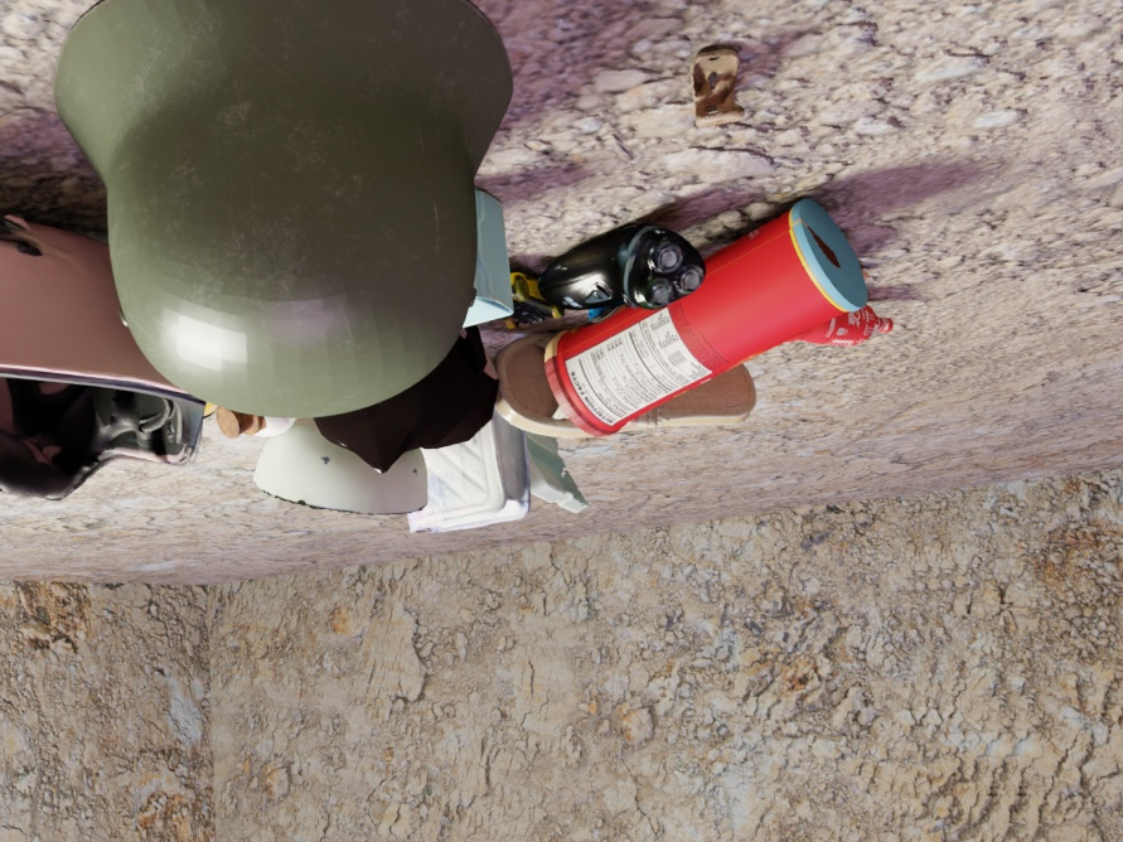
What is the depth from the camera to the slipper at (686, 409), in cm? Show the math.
Edges: (493, 364), (754, 408)
Actual span across the view ≈ 23.4 cm
Apparent span = √((754 - 493)² + (408 - 364)²) = 265 px
Focal length ≈ 1160 px
Distance from the camera = focal length × actual span / apparent span = 1160 × 23.4 / 265 = 102.4 cm
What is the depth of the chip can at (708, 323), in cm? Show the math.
Edges: (556, 396), (850, 244)
Actual span across the view ≈ 23.4 cm
Apparent span = √((850 - 556)² + (396 - 244)²) = 331 px
Distance from the camera = focal length × actual span / apparent span = 1160 × 23.4 / 331 = 82.0 cm
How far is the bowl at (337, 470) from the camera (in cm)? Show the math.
Edges: (261, 450), (428, 494)
Actual span across the view ≈ 15.0 cm
Apparent span = √((428 - 261)² + (494 - 450)²) = 173 px
Distance from the camera = focal length × actual span / apparent span = 1160 × 15.0 / 173 = 100.6 cm
